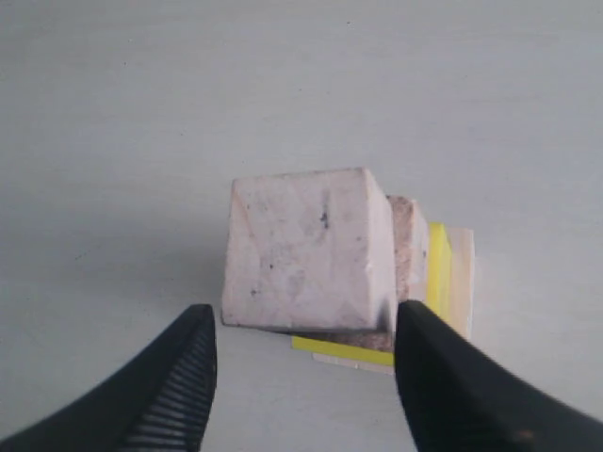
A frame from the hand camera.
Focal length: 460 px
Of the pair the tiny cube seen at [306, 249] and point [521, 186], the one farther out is point [521, 186].
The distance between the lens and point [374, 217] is 12 centimeters.
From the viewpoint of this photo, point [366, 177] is 12 centimeters away.
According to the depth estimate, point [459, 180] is 33 centimeters from the camera.
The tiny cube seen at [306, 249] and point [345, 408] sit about 24 centimeters from each other.
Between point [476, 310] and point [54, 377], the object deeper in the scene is point [54, 377].
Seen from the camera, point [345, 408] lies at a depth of 32 centimeters.
